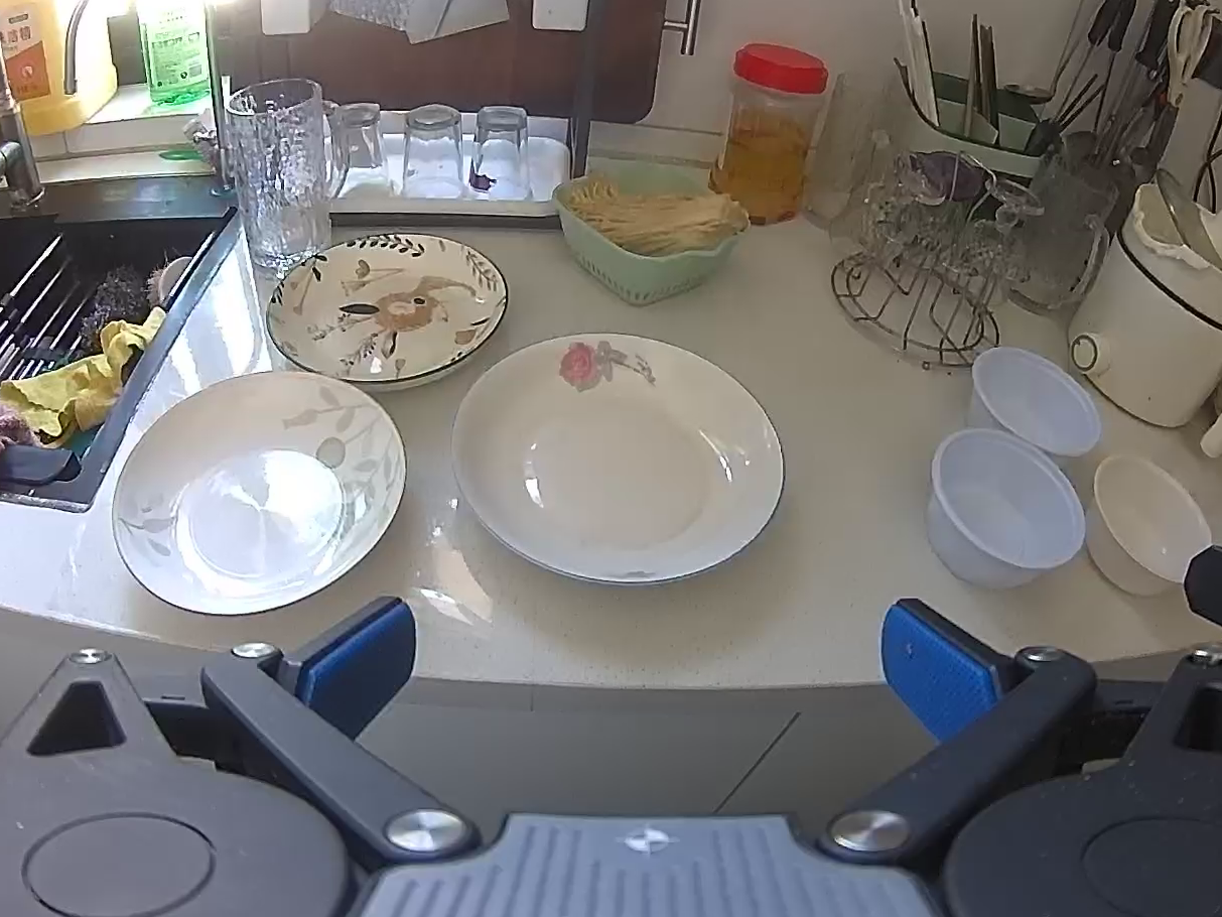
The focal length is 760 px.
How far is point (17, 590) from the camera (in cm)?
33.7
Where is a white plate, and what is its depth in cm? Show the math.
Location: (615, 460)
Endpoints: (452, 433), (782, 485)
Size in pixels = √((782 − 452)² + (485 − 433)²) = 334 px
Physical size ≈ 20.1 cm
Distance from the camera = focal length × physical size ÷ size in pixels = 760 × 20.1 ÷ 334 = 45.7 cm
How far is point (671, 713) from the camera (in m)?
0.40
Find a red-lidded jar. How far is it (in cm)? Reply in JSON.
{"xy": [778, 92], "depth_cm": 65.2}
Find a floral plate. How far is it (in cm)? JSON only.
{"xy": [380, 309], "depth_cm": 55.3}
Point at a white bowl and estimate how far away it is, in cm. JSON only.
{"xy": [1001, 510], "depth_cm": 50.4}
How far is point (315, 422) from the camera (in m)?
0.45
